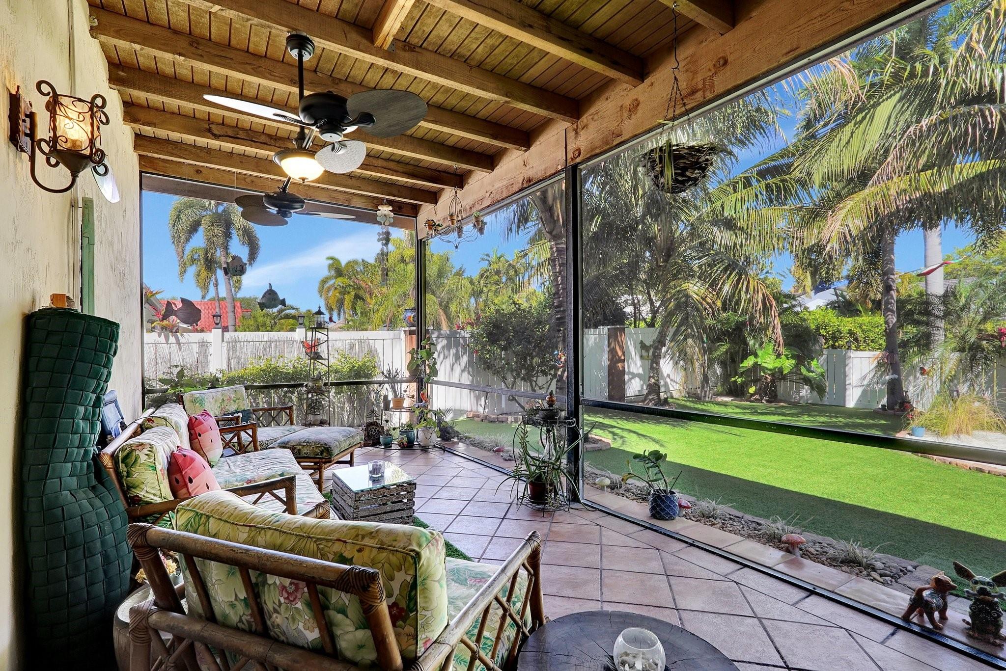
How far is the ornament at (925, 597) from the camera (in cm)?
203.9
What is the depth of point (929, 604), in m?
1.98
